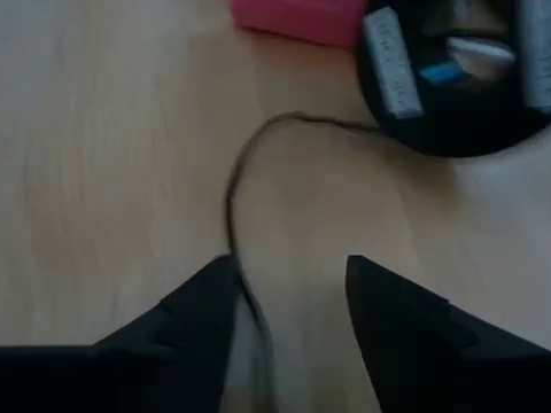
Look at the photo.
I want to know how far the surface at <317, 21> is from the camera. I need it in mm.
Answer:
167 millimetres
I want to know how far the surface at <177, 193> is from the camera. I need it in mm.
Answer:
125 millimetres
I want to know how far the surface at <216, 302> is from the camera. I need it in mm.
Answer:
79 millimetres
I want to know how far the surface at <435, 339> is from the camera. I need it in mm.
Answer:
64 millimetres
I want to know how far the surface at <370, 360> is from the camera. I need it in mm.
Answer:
89 millimetres
